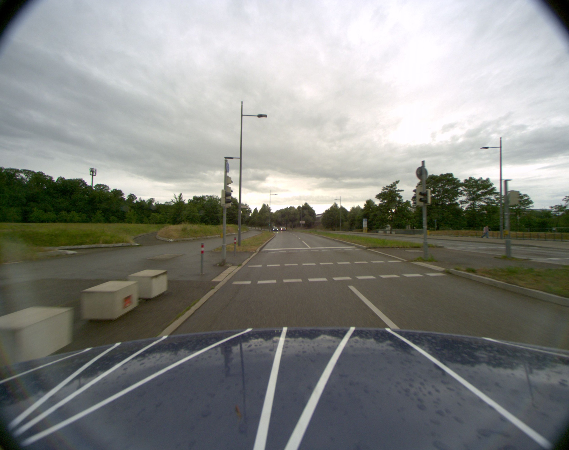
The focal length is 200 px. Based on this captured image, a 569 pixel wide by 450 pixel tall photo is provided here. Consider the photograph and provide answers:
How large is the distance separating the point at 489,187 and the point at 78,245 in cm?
6078

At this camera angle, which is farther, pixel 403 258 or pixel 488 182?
pixel 488 182

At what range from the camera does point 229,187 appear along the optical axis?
813 cm

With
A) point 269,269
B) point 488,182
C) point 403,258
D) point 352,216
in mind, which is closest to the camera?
point 269,269

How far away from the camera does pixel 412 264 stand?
28.6ft

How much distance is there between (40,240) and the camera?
11405mm

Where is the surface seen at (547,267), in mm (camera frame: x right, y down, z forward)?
(10612, 1620, 8097)

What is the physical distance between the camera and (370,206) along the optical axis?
179ft

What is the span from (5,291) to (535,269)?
1626 cm

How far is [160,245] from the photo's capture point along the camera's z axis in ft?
48.6

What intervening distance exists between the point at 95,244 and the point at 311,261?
43.3ft

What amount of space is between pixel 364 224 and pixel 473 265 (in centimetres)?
4674

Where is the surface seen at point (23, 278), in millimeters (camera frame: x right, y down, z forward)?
(-7596, 1467, 5794)

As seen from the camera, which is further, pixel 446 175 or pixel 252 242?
pixel 446 175

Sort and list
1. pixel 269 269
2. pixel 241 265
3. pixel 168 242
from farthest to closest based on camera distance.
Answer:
pixel 168 242
pixel 241 265
pixel 269 269

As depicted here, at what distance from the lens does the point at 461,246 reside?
1615cm

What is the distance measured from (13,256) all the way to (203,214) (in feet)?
179

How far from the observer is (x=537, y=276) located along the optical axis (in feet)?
19.8

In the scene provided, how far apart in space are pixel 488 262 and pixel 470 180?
50.1 metres

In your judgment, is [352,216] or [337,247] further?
[352,216]

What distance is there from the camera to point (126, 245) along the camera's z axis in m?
12.9

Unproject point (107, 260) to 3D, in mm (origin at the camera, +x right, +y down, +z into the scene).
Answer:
(-7873, 1445, 8804)

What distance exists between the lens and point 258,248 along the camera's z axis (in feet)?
44.8
